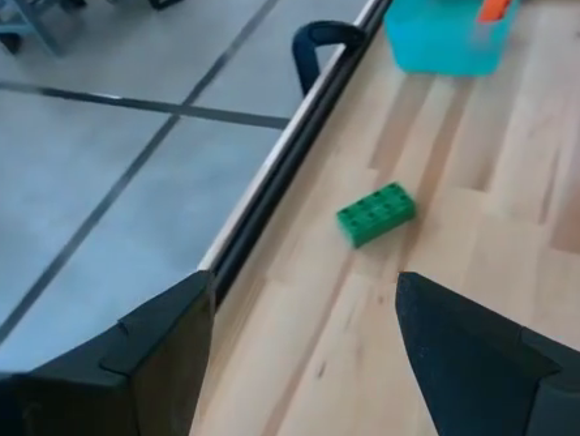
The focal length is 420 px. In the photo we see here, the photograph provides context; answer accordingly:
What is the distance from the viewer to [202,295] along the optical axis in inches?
3.49

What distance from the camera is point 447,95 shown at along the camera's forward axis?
46.9 cm

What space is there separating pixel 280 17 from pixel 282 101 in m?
0.880

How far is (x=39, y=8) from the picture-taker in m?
3.177

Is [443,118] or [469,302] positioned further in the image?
[443,118]

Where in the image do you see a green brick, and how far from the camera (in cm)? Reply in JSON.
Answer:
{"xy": [376, 214], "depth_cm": 37.2}

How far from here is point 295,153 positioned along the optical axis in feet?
1.503

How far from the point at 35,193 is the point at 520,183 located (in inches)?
93.40

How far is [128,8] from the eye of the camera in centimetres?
338.0

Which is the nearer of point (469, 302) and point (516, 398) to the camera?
point (516, 398)

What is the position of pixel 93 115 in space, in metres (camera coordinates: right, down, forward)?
(-1.192, -0.619, 2.508)

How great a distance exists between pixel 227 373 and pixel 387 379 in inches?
4.95

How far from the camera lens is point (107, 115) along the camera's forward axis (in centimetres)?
246.1

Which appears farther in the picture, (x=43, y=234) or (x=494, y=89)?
(x=43, y=234)

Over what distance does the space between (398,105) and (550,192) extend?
185 millimetres

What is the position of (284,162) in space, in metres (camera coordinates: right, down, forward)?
(-0.006, -0.059, 0.454)

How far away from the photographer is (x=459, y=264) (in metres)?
0.348

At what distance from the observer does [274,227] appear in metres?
0.417
